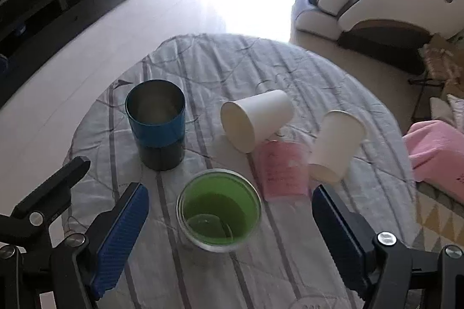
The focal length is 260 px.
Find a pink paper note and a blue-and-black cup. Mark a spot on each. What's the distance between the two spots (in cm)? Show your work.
Pink paper note: pixel (279, 161), depth ~ 30.5 cm
Blue-and-black cup: pixel (154, 106), depth ~ 29.7 cm
Offset in the image plane ~ 16.1 cm
Depth offset = 30.5 - 29.7 = 0.8 cm
Straight-line distance = sqrt(offset in the image plane**2 + depth offset**2) = sqrt(16.1**2 + 0.8**2) = 16.1 cm
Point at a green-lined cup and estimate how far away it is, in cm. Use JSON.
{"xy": [218, 205], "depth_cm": 22.6}
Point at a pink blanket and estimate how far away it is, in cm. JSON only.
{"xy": [445, 159], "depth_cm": 62.2}
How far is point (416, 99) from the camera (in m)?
1.537
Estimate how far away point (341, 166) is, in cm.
32.0
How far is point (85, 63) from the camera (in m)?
1.330
